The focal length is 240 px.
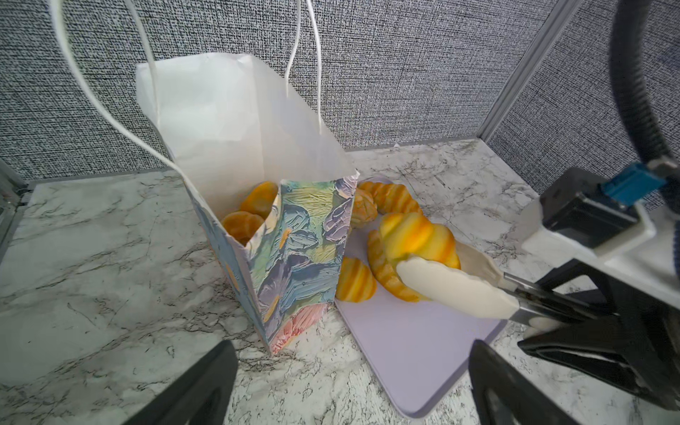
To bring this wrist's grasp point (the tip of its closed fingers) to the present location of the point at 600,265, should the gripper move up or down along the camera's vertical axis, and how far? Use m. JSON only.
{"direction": "up", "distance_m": 0.026}

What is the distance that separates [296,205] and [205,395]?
0.124 metres

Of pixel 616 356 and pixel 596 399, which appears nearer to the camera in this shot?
pixel 616 356

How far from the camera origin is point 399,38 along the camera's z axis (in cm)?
52.8

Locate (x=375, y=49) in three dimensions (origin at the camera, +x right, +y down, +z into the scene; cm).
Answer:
(5.7, -35.0, 52.5)

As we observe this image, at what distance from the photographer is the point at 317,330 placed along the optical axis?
0.360m

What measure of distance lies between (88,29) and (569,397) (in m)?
0.889

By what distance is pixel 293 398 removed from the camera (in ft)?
1.004

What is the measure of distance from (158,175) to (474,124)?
916mm

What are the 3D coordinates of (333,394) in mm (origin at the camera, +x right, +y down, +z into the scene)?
(-24, 220, 316)

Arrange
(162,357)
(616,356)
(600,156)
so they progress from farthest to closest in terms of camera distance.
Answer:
(600,156) > (162,357) > (616,356)

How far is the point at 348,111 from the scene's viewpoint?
1.989 feet

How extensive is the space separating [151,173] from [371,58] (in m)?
0.519

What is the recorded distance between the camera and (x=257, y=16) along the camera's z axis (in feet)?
1.339

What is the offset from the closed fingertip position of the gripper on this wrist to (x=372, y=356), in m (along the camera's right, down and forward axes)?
(0.032, 0.140, 0.255)

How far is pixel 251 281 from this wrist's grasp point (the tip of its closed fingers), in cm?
9.5

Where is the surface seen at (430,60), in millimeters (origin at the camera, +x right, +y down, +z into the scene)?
(201, -371, 595)

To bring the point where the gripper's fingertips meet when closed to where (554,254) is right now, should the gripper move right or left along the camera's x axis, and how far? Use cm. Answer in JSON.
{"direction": "right", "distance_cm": 12.2}

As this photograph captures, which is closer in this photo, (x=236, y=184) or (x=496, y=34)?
(x=236, y=184)

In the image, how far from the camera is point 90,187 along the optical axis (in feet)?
1.412

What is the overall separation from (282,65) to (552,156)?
2.533ft

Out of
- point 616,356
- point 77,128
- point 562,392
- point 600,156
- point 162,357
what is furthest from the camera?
point 600,156

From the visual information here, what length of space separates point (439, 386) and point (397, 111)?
60.0 cm

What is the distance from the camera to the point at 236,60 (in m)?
0.263

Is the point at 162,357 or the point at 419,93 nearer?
the point at 162,357

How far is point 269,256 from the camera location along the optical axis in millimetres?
167

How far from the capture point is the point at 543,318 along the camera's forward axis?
18.0cm
